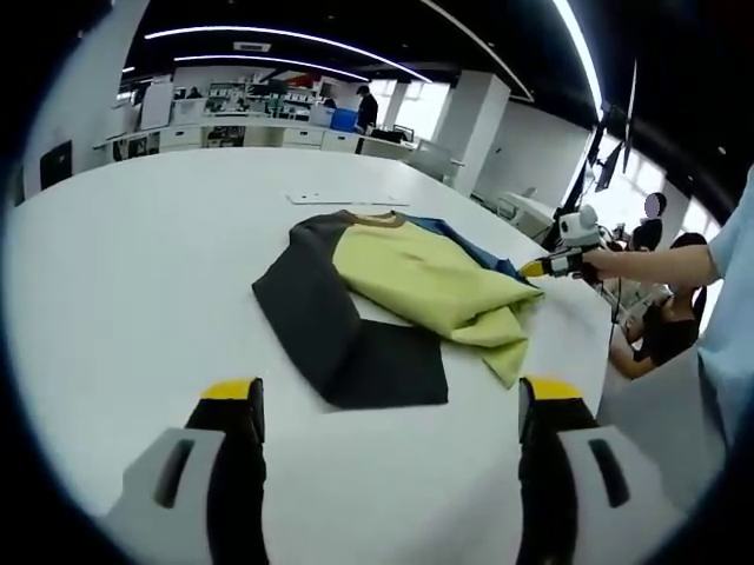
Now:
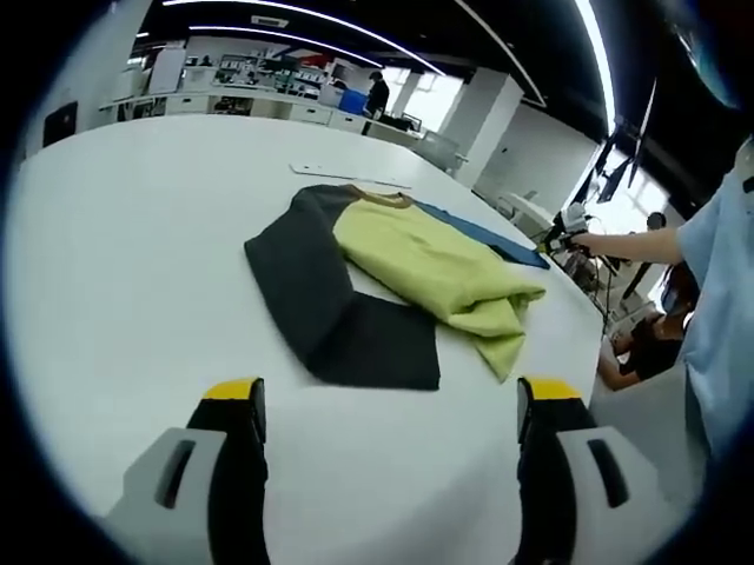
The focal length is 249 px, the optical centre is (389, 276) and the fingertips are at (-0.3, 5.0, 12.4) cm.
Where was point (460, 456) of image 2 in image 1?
[469, 462]
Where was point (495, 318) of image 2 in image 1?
[497, 328]
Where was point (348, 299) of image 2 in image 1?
[355, 327]
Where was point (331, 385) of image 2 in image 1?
[344, 410]
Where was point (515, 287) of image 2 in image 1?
[514, 295]
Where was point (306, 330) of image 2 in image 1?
[317, 360]
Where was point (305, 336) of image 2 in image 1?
[316, 366]
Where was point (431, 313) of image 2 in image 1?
[434, 331]
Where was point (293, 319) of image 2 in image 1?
[305, 352]
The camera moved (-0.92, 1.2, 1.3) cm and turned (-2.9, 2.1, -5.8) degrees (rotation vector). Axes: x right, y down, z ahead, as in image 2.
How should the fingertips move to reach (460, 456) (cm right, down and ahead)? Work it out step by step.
Same point in image 1: (469, 462)
Lens distortion: noticeable, but triangulation still works here
With the camera's turn undone = (469, 462) rotated by (2.9, -2.1, 5.8) degrees = (439, 448)
Parallax in x = 439 − 460 = -21 px
Pixels from centre = 439 − 389 = 50 px
Depth = (focal length × move right − pixels from centre × move ahead) / parallax = (249 × (-0.92) − 50 × 1.3) / (-21) = (-229.08 − 65) / (-21) = -294.08 / (-21) = 14.0 cm
Right of the camera ≈ 5.1 cm
Down from the camera ≈ 13.0 cm
From the fingertips = (right, down, depth) − fingertips = (5.1, 13.0, 14.0) − (-0.3, 5.0, 12.4) = (5.4, 8.0, 1.6) cm
Between the fingers? no
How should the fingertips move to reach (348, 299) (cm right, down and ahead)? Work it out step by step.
Same point in image 1: (355, 327)
Lens distortion: too large to triangulate
Estimated depth ≈ 19.5 cm
Right of the camera = (x − centre x) × depth / focal length = (348 − 389) × 19.5 / 249 = -3.2 cm
Down from the camera = (y − centre y) × depth / focal length = (299 − 276) × 19.5 / 249 = 1.8 cm
From the fingertips = (right, down, depth) − fingertips = (-3.2, 1.8, 19.5) − (-0.3, 5.0, 12.4) = (-2.9, -3.2, 7.1) cm
Between the fingers? no
